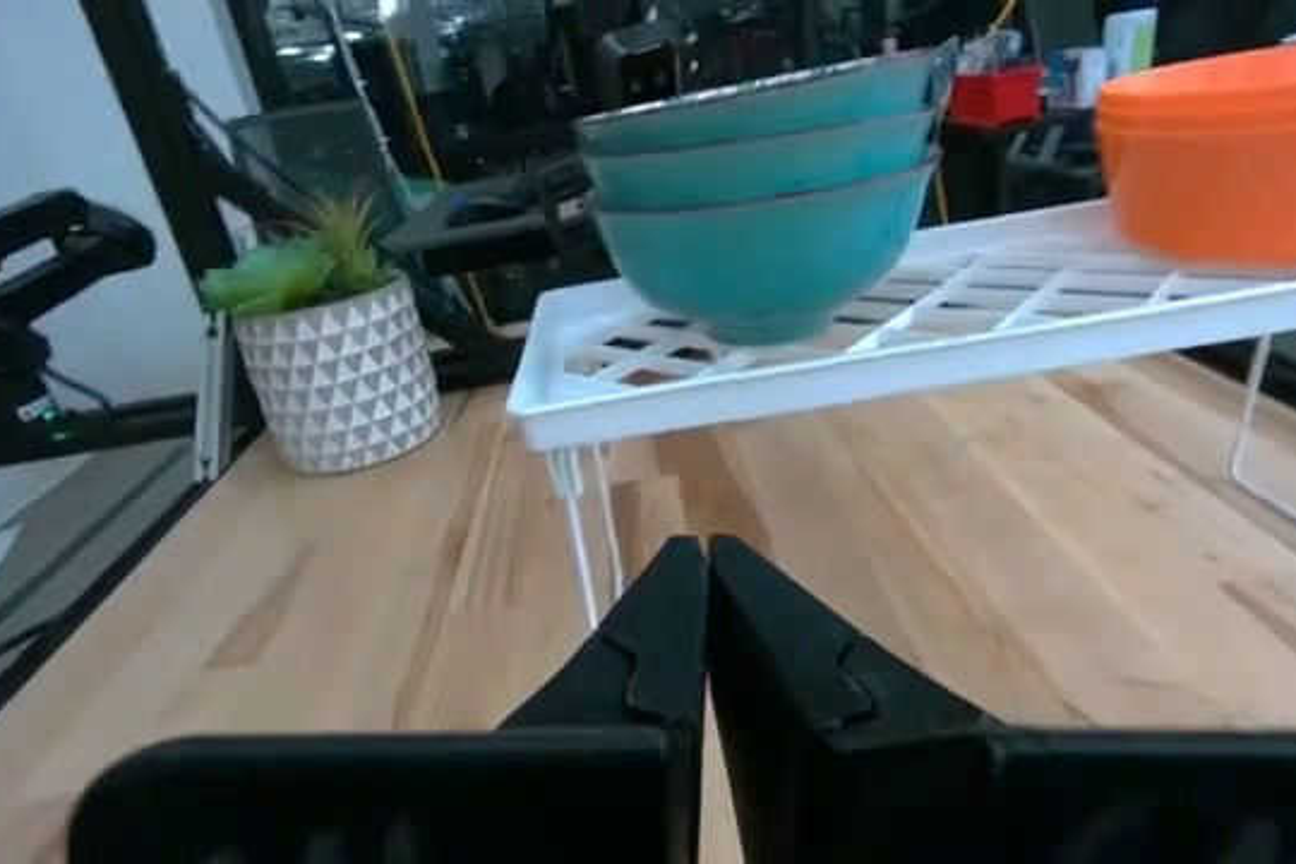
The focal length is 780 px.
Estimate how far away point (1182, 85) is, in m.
0.303
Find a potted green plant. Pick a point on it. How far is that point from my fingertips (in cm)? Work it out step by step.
Where the fingertips would meet: pixel (708, 564), depth ~ 10.9 cm
Potted green plant: pixel (315, 298), depth ~ 56.7 cm
Forward = object depth - fingertip depth = 56.7 - 10.9 = 45.8 cm
Right of the fingertips ~ -24.4 cm
Down from the fingertips ~ -11.7 cm
Total distance = sqrt(forward**2 + right**2 + down**2) = sqrt(45.8**2 + (-24.4)**2 + (-11.7)**2) = 53.2 cm
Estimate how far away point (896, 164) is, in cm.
22.3
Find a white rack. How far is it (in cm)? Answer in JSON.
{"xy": [1018, 296], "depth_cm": 27.4}
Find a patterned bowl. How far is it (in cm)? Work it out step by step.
Position in the image: (752, 267)
Edge pixels: (632, 285), (909, 237)
Apparent span = sqrt((909 - 632)**2 + (285 - 237)**2) = 281 px
True span ~ 8.9 cm
Depth = focal length * true span / apparent span = 780 * 8.9 / 281 = 24.7 cm
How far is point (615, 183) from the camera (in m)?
0.237
